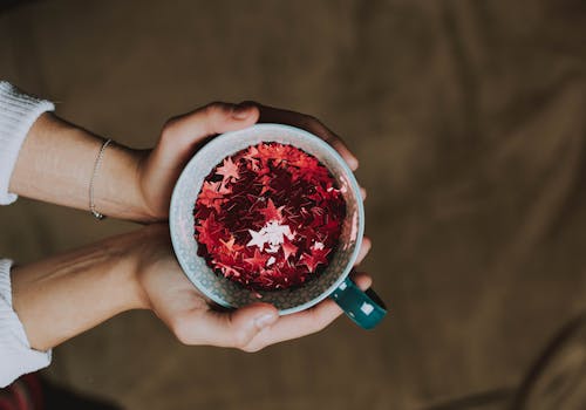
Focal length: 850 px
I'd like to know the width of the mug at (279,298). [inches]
4.1 in

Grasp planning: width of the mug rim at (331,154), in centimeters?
10.3 cm

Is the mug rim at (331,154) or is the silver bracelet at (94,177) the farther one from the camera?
the silver bracelet

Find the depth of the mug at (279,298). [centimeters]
47.6 cm

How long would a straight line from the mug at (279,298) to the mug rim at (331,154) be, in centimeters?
8.7 cm

